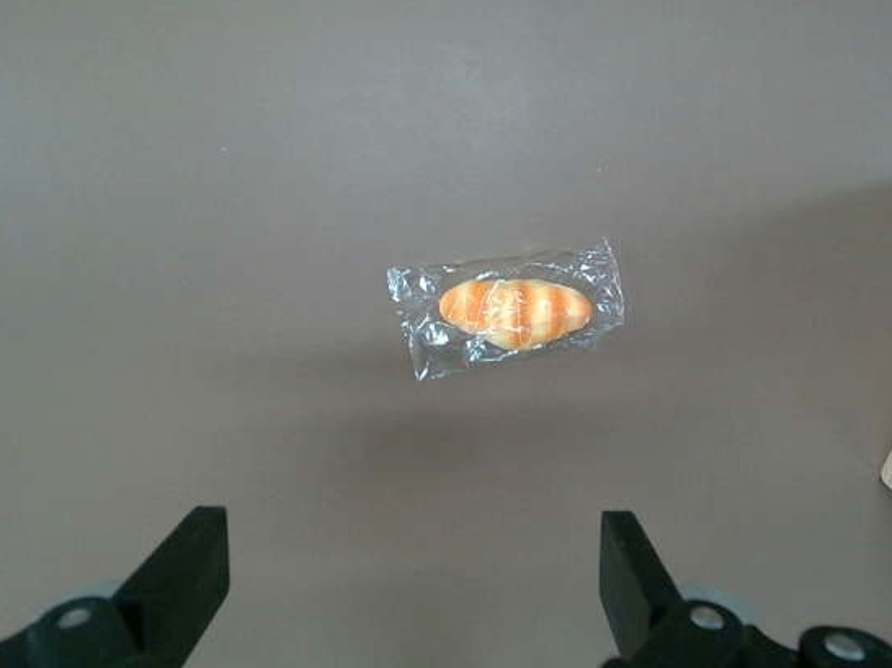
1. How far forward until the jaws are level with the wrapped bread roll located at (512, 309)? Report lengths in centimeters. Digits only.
39.2
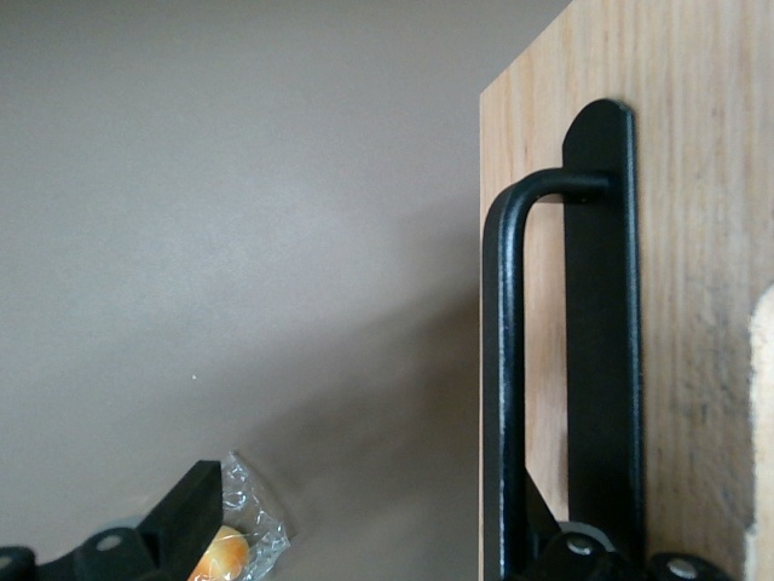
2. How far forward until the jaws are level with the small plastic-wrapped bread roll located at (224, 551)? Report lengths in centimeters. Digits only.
13.9
